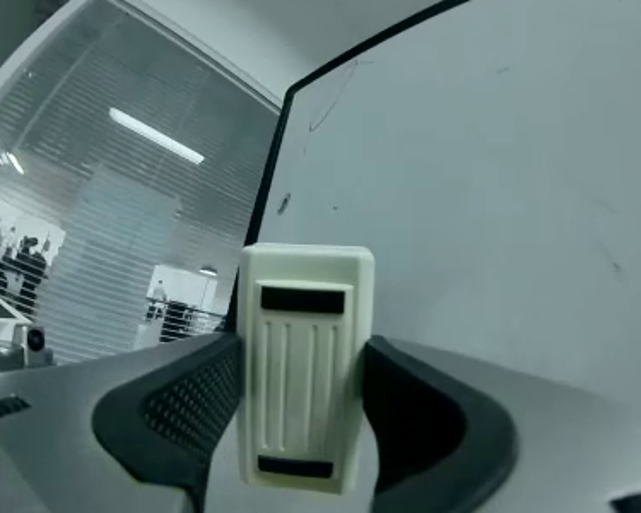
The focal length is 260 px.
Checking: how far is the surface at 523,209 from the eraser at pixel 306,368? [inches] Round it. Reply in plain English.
The distance is about 5in.
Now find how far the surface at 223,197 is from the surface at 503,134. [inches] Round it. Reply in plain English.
Around 38in, point to point.
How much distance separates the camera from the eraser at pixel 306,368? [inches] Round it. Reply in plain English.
4in.
